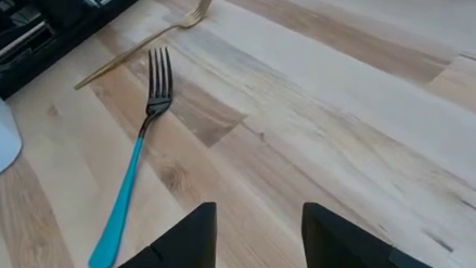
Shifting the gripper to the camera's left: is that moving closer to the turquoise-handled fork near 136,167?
yes

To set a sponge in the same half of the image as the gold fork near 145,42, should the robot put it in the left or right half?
left

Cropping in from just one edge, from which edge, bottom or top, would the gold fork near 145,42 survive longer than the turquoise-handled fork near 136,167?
bottom

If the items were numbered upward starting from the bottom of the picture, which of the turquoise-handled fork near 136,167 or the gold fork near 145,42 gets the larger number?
the gold fork

